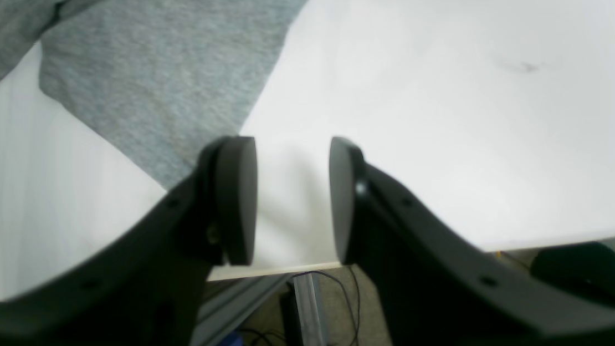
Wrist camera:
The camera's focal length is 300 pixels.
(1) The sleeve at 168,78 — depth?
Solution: ~21.7 cm
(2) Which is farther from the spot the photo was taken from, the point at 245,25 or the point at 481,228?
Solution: the point at 245,25
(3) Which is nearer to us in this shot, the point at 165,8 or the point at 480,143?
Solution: the point at 480,143
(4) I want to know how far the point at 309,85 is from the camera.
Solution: ~20.5 cm
